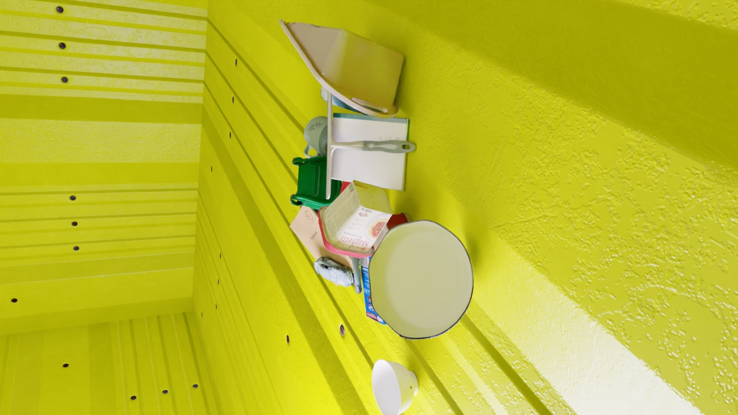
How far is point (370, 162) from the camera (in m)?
1.131
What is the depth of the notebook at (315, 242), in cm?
136.6
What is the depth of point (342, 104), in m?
1.186
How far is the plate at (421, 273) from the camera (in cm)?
93.2
